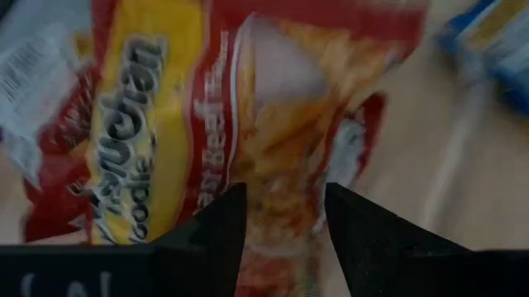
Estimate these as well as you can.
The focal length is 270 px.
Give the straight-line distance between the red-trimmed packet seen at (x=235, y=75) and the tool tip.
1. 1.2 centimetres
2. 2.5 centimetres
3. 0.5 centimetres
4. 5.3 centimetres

4.

